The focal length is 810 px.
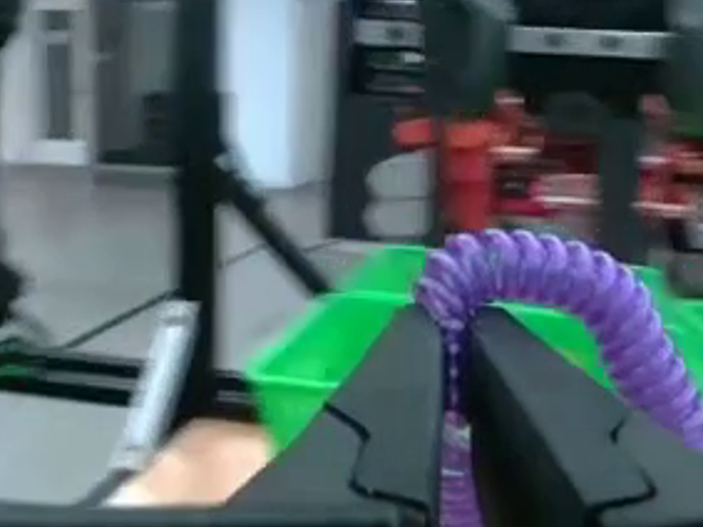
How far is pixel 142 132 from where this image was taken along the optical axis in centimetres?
523.5

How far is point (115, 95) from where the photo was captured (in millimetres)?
5198

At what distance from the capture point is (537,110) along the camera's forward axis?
1.026 ft

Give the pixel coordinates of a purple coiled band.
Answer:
[567, 304]

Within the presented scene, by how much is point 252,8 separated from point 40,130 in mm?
1660

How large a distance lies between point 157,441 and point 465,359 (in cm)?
63.4

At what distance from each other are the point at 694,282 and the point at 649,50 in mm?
2054

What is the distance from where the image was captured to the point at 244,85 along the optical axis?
5.042 meters

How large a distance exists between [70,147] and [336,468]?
18.441 ft

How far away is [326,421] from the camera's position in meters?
0.072

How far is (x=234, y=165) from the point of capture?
704mm

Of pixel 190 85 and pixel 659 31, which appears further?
pixel 190 85

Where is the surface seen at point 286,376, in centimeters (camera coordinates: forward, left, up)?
(28.8, 2.3, -4.0)

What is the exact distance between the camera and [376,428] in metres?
0.071

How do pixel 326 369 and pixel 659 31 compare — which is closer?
pixel 659 31

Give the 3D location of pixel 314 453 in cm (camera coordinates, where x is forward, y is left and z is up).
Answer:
(6.7, 0.3, -1.5)

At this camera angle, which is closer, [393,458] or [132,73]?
[393,458]

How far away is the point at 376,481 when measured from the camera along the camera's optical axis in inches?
2.43
